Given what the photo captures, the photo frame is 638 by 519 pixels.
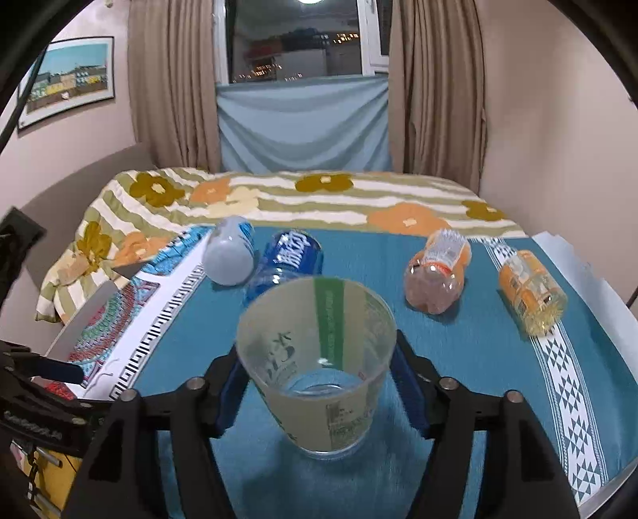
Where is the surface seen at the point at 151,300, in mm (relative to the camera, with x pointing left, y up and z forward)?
(221, -36, 264)

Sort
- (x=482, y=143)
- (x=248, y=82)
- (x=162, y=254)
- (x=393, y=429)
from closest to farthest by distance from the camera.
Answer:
(x=393, y=429) → (x=162, y=254) → (x=482, y=143) → (x=248, y=82)

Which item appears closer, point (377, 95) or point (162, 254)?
point (162, 254)

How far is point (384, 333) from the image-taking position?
97mm

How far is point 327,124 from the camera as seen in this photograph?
1310 mm

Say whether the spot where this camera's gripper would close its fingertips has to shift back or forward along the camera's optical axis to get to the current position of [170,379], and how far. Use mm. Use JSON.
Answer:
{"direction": "forward", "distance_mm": 49}

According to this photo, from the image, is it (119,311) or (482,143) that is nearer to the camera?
(119,311)

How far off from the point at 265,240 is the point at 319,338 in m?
0.262

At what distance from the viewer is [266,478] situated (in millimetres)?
118

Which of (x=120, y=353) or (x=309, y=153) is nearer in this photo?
(x=120, y=353)

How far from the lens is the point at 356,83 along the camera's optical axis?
1130mm

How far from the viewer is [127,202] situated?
0.847 m

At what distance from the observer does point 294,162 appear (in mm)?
1472

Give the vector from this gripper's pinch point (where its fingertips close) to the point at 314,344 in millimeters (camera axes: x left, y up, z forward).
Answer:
(4, -3, 3)

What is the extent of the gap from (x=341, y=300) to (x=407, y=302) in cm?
15.4

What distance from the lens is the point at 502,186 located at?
948mm

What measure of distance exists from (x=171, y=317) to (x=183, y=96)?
1.505 m

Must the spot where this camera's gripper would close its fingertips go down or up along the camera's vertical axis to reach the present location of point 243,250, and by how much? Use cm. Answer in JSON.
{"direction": "up", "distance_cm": 6.1}

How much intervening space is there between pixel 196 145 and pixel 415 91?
1371mm

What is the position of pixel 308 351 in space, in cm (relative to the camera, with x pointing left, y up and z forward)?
(0.7, -4.5, 13.5)

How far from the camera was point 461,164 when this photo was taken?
1.230 metres

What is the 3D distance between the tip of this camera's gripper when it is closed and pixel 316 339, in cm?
0.3

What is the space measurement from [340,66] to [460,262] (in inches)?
60.11

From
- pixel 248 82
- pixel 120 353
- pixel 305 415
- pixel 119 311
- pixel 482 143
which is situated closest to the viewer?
pixel 305 415

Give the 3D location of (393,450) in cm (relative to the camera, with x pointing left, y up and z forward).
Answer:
(-5.0, -12.1, 13.1)

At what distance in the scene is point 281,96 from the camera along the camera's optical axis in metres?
1.207

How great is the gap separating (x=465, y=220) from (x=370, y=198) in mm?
380
